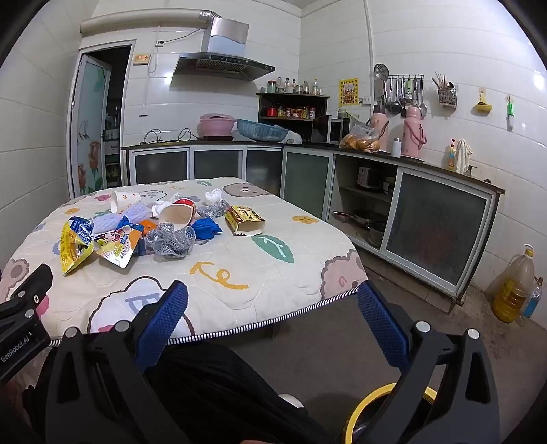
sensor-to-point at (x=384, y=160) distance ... 1.075 meters
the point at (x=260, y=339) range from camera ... 0.750 meters
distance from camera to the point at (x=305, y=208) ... 1.764 meters
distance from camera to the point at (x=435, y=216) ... 0.868 meters
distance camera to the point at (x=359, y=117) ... 1.693 meters
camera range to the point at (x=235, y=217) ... 0.433 meters
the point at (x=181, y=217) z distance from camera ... 0.411 meters
